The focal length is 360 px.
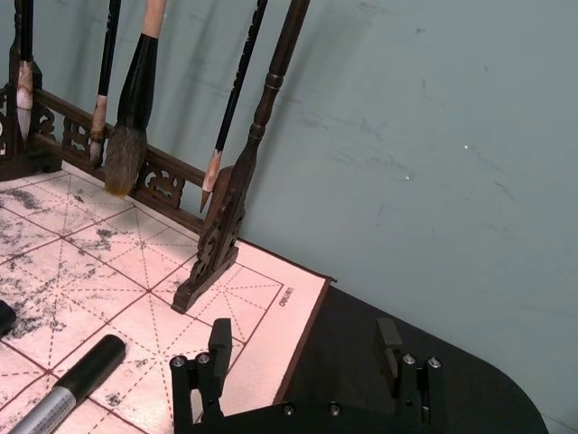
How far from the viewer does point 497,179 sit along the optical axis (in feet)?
1.157

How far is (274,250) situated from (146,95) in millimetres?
237

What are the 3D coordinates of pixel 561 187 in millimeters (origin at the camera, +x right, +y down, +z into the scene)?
(264, -28, 339)

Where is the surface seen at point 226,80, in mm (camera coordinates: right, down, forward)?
(-67, -153, 395)

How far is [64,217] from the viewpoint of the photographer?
0.360m

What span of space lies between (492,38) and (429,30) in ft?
0.181

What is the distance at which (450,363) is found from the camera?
0.370 meters

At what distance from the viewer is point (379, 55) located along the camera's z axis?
0.346 m

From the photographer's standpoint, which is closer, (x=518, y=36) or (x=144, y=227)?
(x=518, y=36)

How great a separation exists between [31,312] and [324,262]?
293 mm

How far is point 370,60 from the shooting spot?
1.146ft

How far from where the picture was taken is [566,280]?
366mm

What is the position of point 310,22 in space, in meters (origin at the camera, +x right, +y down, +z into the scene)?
(0.023, -0.194, 0.352)

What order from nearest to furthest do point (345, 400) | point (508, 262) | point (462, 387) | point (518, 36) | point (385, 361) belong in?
point (385, 361) → point (345, 400) → point (518, 36) → point (462, 387) → point (508, 262)

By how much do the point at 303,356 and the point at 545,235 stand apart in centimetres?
27.3

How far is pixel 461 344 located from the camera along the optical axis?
418mm

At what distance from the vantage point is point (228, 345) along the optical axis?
0.481ft

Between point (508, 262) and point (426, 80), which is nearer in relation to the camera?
point (426, 80)

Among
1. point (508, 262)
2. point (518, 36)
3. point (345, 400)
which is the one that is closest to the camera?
point (345, 400)

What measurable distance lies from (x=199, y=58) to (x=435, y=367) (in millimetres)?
383

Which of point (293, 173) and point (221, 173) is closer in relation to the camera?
point (221, 173)

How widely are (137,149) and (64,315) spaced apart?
143 mm

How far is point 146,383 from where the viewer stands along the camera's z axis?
0.244 meters
